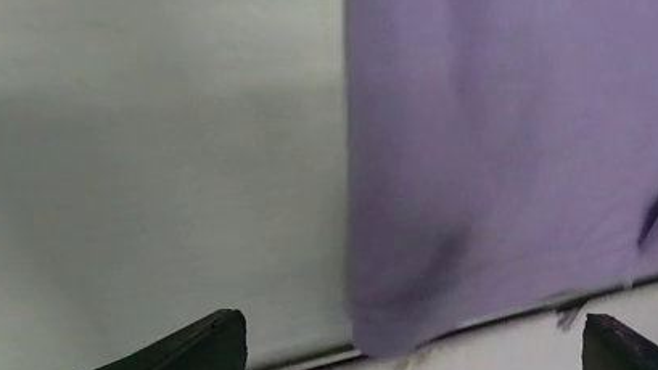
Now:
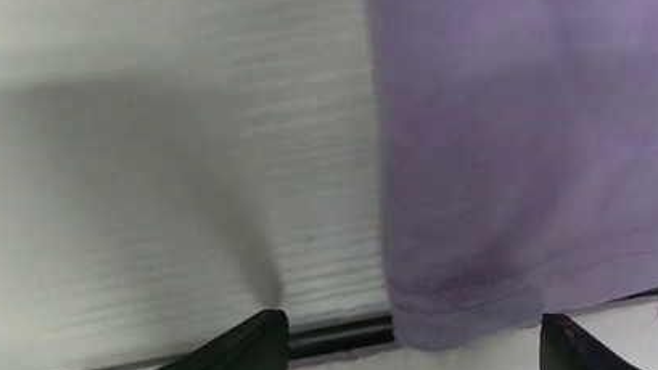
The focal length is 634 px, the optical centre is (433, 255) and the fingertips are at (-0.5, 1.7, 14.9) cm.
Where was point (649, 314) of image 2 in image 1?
[551, 326]
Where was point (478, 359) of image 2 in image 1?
out of view
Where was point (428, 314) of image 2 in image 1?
[385, 323]
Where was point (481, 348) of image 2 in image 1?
[426, 357]
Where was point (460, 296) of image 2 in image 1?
[409, 310]
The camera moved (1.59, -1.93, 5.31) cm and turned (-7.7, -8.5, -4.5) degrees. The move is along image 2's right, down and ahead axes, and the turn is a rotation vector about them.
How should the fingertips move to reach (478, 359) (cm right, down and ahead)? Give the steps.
Match in image 1: out of view, so can't triangulate
Depth ≈ 18.0 cm
Right of the camera = (x - centre x) × depth / focal length = (478 - 433) × 18.0 / 634 = 1.3 cm
Down from the camera = (y - centre y) × depth / focal length = (359 - 255) × 18.0 / 634 = 3.0 cm
Offset = (right, down, depth) - fingertips = (1.3, 3.0, 18.0) - (-0.5, 1.7, 14.9) = (1.8, 1.3, 3.1) cm
Between the fingers? no
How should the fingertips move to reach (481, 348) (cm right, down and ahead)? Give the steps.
Match in image 1: (426, 357)
Lens distortion: small
Corrected for the turn = (426, 357) rotated by (7.7, 8.5, 4.5) degrees = (515, 274)
Shift in y = 274 - 348 = -74 px
Pixels from centre = 274 - 255 = 19 px
Depth = (focal length × move down - pixels from centre × move ahead) / shift = (634 × (-1.93) - 19 × 5.31) / (-74) = (-1223.62 - 100.89) / (-74) = -1324.51 / (-74) = 17.9 cm
Right of the camera = (x - centre x) × depth / focal length = (481 - 433) × 17.9 / 634 = 1.4 cm
Down from the camera = (y - centre y) × depth / focal length = (348 - 255) × 17.9 / 634 = 2.6 cm
Offset = (right, down, depth) - fingertips = (1.4, 2.6, 17.9) - (-0.5, 1.7, 14.9) = (1.9, 0.9, 3.0) cm
Between the fingers? no
